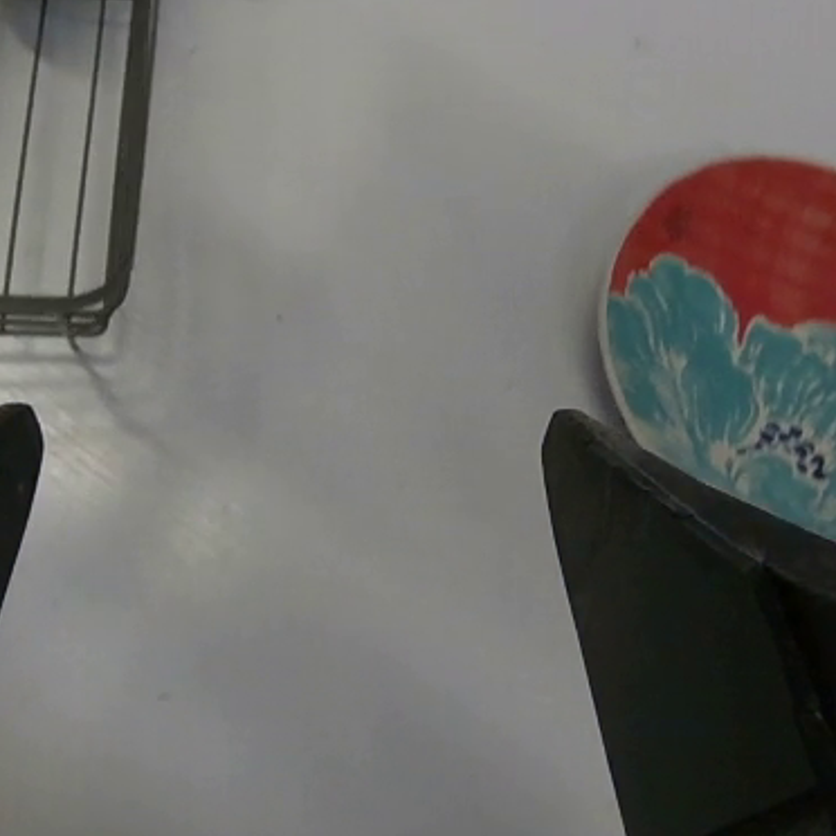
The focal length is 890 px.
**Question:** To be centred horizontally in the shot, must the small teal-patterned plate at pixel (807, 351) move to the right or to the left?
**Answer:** left

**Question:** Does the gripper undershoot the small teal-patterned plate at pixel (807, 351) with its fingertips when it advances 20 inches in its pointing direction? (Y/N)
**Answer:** N

